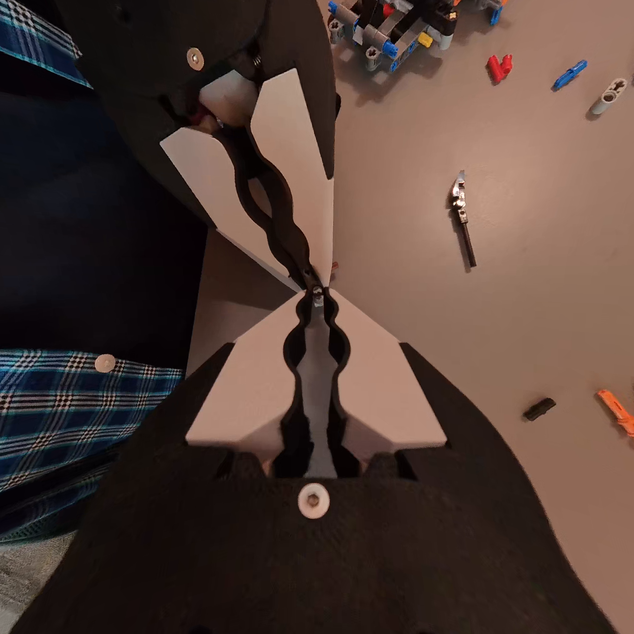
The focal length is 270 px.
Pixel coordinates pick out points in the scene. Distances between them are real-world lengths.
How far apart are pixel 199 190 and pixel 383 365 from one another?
114mm

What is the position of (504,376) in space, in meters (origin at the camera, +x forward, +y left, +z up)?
(0.154, -0.109, -0.034)

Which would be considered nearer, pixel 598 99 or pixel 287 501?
pixel 287 501

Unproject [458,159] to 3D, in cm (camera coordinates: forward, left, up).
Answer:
(16.8, -9.0, 10.0)

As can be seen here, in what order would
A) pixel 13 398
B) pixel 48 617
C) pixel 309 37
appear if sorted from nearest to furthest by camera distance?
pixel 48 617
pixel 309 37
pixel 13 398

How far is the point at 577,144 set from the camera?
155 mm

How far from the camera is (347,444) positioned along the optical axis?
7.5 centimetres

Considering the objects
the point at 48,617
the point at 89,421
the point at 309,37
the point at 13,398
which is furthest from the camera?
the point at 89,421

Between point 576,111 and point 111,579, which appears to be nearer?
point 111,579

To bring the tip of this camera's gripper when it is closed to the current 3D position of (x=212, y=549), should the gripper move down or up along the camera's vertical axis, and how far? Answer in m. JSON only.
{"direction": "down", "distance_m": 0.053}

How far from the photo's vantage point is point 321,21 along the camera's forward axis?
9.1 centimetres

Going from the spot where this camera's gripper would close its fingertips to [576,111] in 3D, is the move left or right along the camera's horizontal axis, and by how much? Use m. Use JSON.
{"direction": "right", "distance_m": 0.152}

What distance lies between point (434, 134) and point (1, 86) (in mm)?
220

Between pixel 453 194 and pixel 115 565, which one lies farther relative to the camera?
pixel 453 194

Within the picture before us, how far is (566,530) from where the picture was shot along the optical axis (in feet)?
0.468

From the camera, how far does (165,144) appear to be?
11.3 centimetres

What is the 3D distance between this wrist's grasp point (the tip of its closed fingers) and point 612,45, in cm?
22.3

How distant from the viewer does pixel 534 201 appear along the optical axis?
158 millimetres

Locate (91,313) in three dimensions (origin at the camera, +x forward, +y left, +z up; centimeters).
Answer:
(14.7, 12.4, 0.2)

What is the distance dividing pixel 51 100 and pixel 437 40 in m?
0.216

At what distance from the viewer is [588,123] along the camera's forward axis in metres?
0.155

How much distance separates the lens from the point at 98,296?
14.9 centimetres

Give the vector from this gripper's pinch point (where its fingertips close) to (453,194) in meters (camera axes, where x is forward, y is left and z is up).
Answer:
(0.007, -0.082, 0.059)

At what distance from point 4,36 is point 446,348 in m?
0.254

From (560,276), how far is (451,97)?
132 mm

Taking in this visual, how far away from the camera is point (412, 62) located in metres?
0.179

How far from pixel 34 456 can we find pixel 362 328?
0.551 feet
